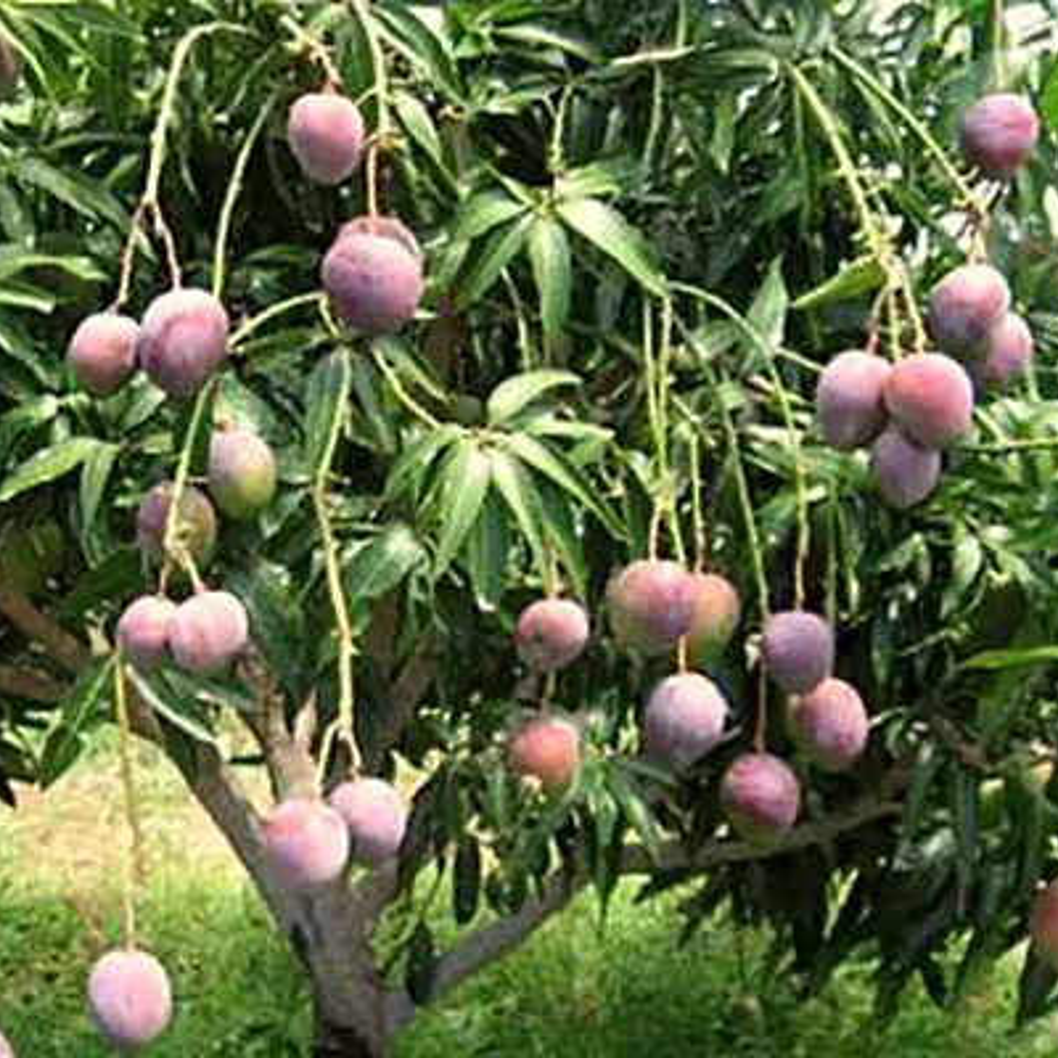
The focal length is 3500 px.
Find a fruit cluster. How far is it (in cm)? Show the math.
Pixel: (958, 331)
Edges: (879, 490), (1027, 104)
Apparent size = √((1027 - 879)² + (490 - 104)²) = 413 px
Real size ≈ 39.4 cm
Depth = focal length · real size / apparent size = 3500 · 39.4 / 413 = 333.9 cm
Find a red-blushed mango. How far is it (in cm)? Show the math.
Pixel: (183, 339)
Edges: (167, 392), (197, 289)
Apparent size = √((197 - 167)² + (392 - 289)²) = 107 px
Real size ≈ 9.7 cm
Depth = focal length · real size / apparent size = 3500 · 9.7 / 107 = 317.3 cm
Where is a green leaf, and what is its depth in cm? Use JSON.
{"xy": [1030, 659], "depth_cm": 365.4}
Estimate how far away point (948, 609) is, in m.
3.948
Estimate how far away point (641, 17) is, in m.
3.910
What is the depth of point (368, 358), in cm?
339.5
